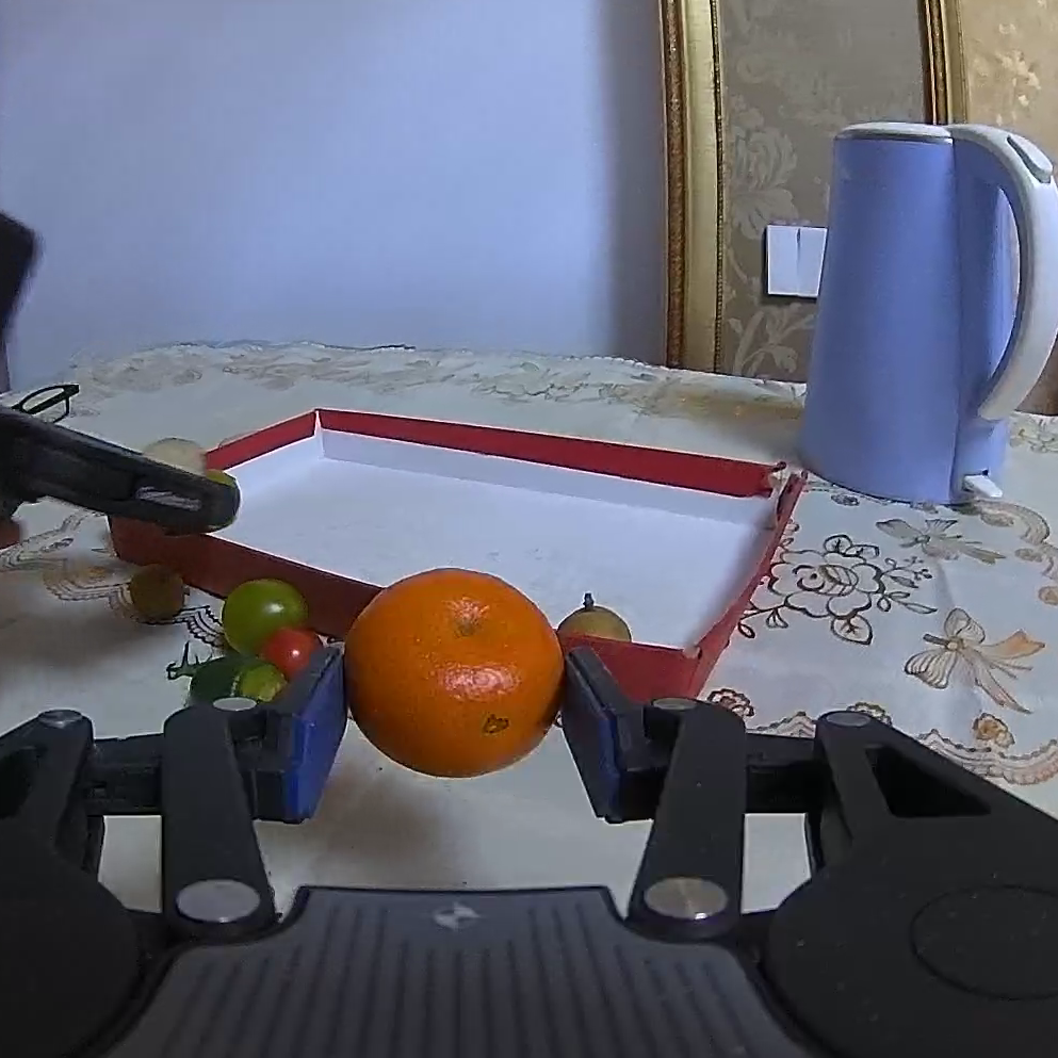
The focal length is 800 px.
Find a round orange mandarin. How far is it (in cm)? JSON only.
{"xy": [455, 672], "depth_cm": 12.0}
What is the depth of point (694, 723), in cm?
8.8
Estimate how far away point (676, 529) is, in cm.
40.8
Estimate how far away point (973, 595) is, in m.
0.319
